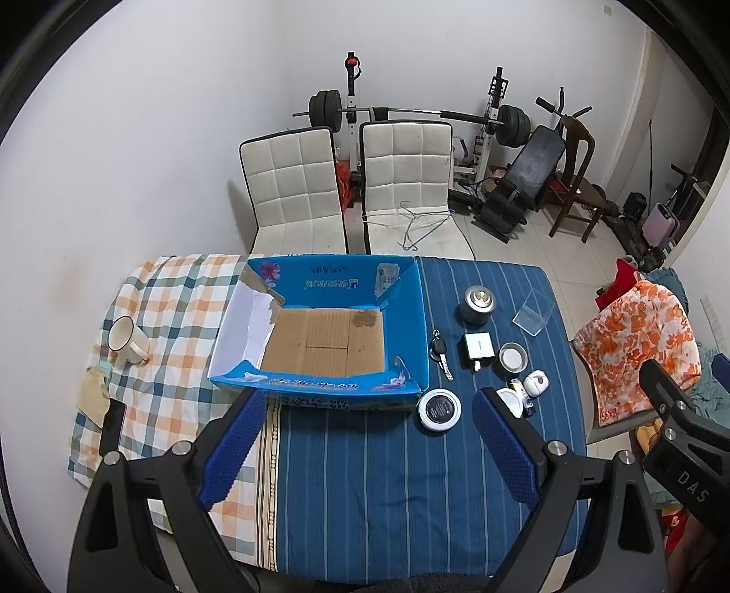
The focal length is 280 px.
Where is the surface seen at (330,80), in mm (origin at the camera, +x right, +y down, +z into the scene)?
(-258, -1621, 1462)

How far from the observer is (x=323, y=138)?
0.97 m

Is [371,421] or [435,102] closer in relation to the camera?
[371,421]

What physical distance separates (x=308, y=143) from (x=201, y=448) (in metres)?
1.18

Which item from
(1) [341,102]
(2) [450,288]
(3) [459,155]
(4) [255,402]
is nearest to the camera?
(4) [255,402]

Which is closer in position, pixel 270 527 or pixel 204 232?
pixel 270 527

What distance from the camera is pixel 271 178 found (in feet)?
3.50

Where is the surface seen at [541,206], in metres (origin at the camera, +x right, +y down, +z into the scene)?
(1.553, -0.925, 2.015)

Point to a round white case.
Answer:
(510, 400)

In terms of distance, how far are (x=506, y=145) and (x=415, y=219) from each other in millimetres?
1140

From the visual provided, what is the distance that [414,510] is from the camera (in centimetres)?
36.8

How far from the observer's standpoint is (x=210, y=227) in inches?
41.43

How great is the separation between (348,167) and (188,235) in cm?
138.5

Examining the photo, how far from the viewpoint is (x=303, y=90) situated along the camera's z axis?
4.963 ft

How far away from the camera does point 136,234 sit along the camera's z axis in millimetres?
623

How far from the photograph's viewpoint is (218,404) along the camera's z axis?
46.9 cm

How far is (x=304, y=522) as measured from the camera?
358mm

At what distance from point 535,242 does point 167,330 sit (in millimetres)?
2184
